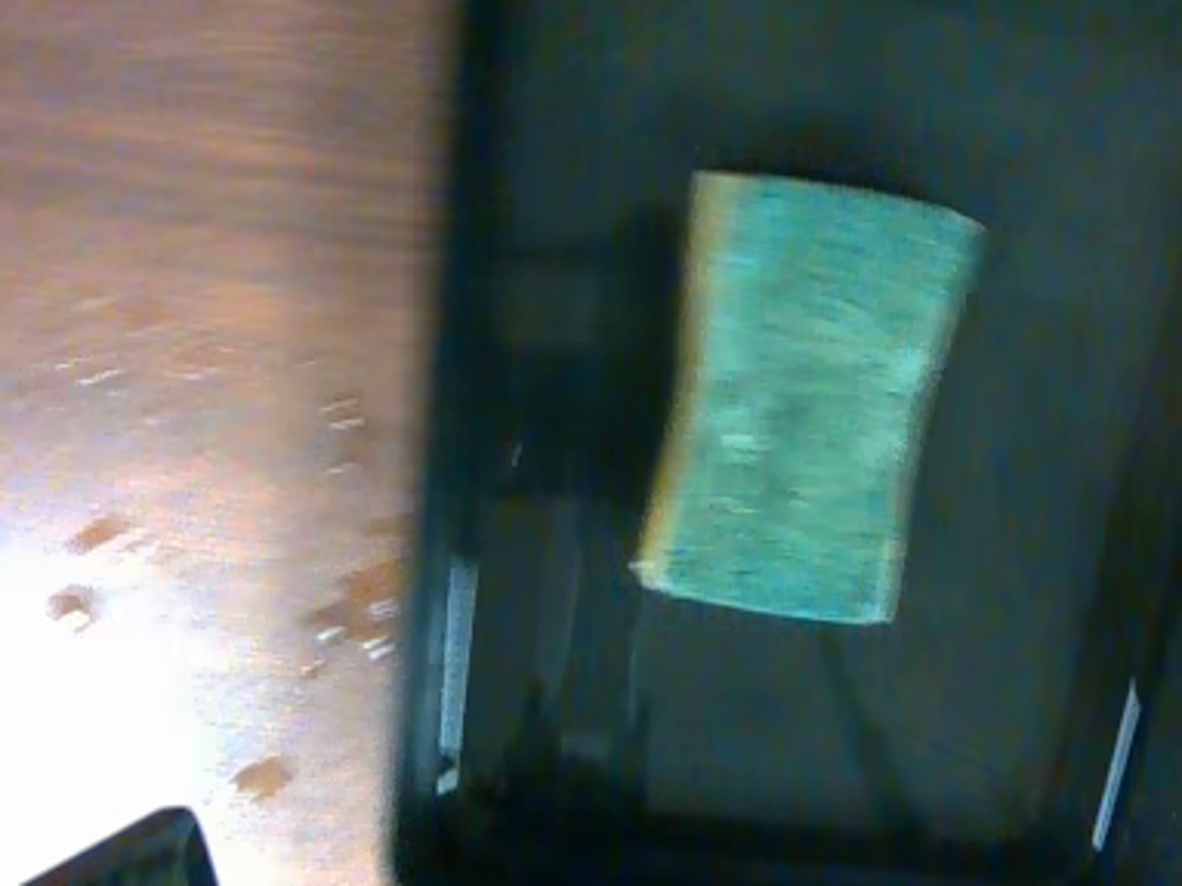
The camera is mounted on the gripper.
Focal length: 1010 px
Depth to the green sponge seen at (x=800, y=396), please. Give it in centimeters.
21.9 cm
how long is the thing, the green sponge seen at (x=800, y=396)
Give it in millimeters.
96 mm
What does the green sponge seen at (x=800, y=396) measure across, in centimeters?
5.5 cm
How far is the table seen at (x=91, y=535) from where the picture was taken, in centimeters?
24.3 cm
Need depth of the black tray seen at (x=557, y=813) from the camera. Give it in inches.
10.5 in
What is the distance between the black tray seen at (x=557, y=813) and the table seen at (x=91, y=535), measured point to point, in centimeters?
13.5 cm
